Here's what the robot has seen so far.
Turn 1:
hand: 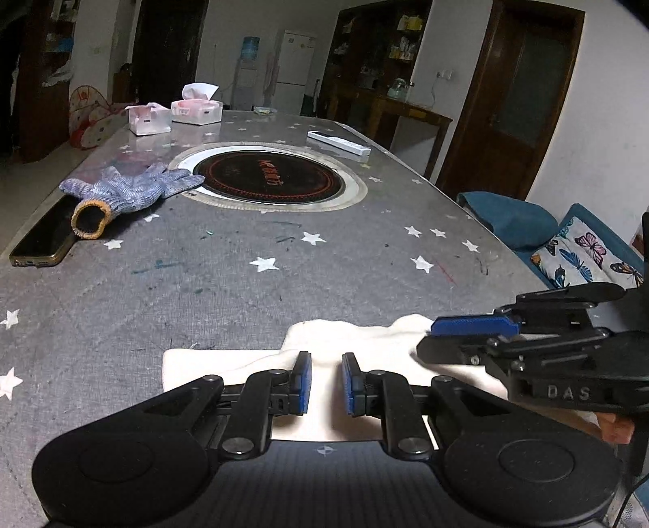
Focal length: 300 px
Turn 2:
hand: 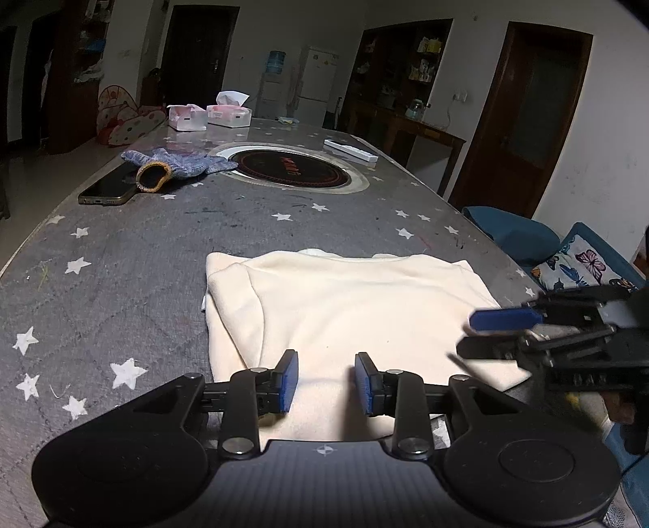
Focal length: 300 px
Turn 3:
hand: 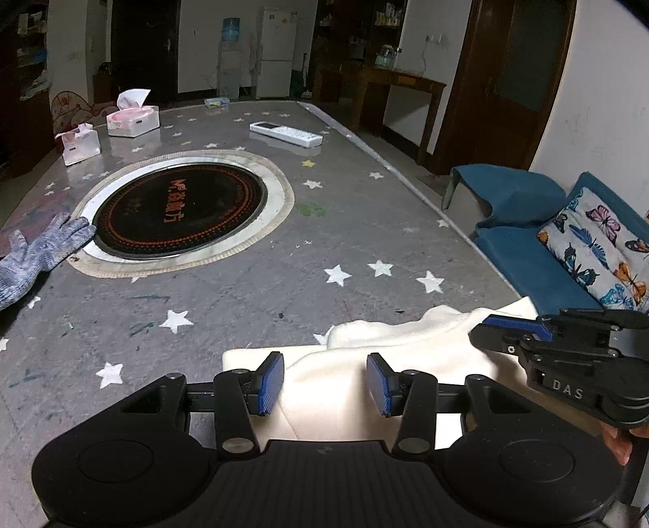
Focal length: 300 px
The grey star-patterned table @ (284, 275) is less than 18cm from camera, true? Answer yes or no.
No
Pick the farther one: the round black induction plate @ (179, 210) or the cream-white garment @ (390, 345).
The round black induction plate
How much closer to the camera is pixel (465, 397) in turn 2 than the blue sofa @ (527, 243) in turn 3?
92.1cm
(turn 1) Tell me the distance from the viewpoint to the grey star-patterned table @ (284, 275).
Approximately 24.9cm
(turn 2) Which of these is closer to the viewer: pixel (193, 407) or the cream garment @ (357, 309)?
Pixel (193, 407)
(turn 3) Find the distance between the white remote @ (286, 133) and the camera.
Approximately 50.5cm
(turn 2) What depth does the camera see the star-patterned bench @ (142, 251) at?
Approximately 23.7cm
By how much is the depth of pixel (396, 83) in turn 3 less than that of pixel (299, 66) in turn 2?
194.9cm
